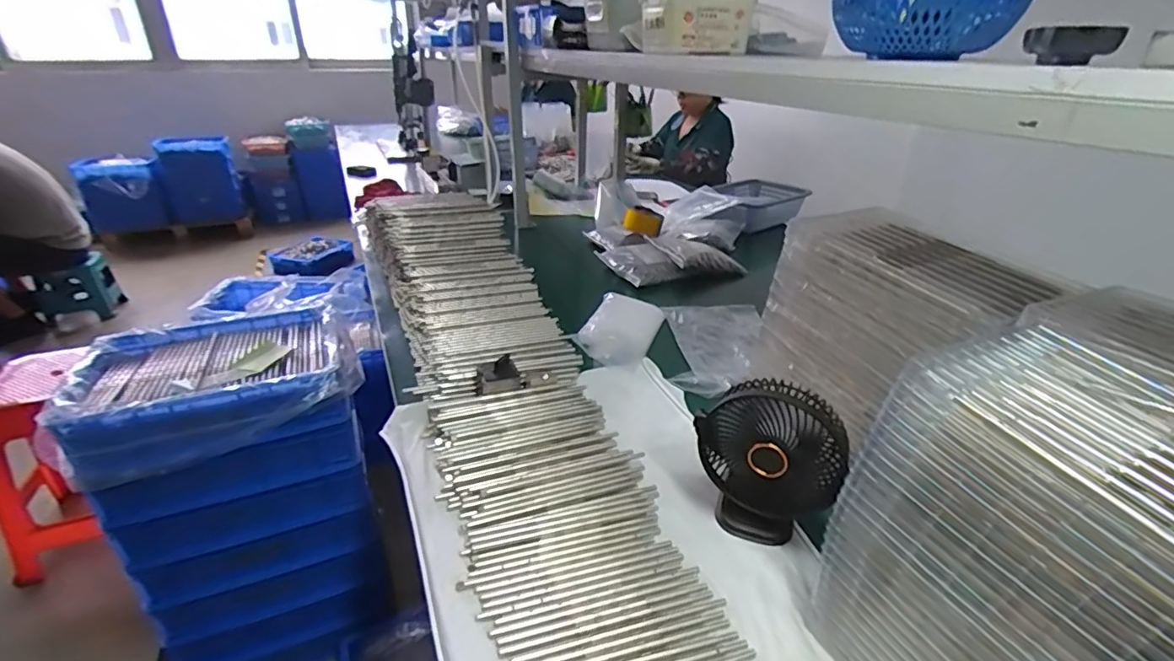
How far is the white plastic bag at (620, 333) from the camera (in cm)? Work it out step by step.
Edge pixels: (645, 302), (598, 364)
Real size ~ 14.8 cm
Size in pixels = sqrt((645 - 598)**2 + (364 - 302)**2) = 78 px
Focal length ~ 550 px
Depth = focal length * real size / size in pixels = 550 * 14.8 / 78 = 104.4 cm
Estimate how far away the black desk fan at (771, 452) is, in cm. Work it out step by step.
Edge pixels: (771, 378), (771, 545)
Real size ~ 18.0 cm
Size in pixels = 545 - 378 = 167 px
Depth = focal length * real size / size in pixels = 550 * 18.0 / 167 = 59.3 cm
